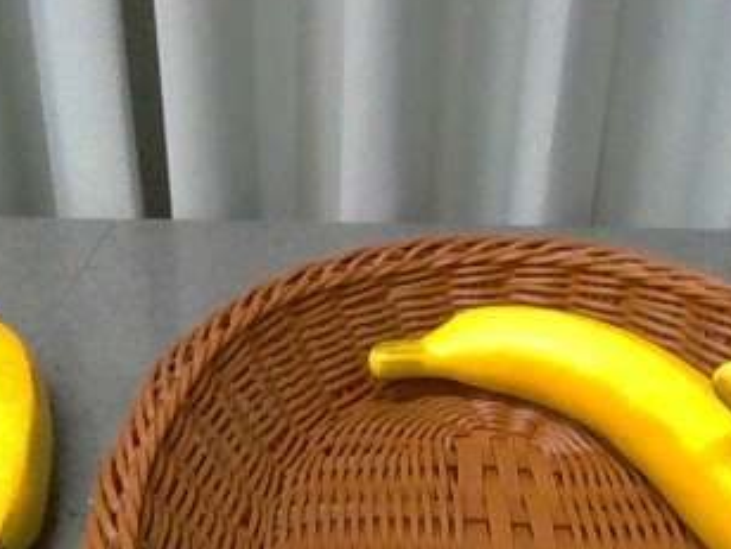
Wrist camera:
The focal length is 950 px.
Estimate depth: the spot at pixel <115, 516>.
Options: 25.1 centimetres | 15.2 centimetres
25.1 centimetres
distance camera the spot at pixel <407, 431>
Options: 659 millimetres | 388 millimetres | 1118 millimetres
388 millimetres
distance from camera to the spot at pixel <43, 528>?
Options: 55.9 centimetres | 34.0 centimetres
34.0 centimetres
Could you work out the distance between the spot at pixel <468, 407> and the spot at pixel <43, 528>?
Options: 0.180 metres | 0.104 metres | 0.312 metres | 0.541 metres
0.180 metres
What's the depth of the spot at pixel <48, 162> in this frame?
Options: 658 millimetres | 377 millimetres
658 millimetres
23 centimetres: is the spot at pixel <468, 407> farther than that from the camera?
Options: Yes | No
Yes
